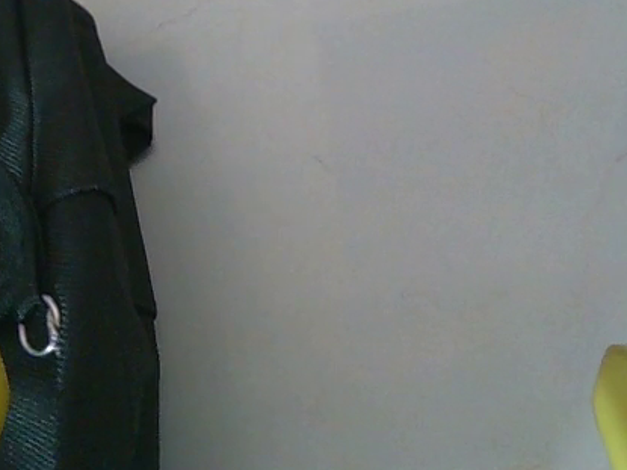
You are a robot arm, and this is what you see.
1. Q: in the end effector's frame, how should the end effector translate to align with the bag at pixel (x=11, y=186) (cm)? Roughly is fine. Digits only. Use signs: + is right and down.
-7, -1
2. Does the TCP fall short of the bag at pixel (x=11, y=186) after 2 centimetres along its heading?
yes
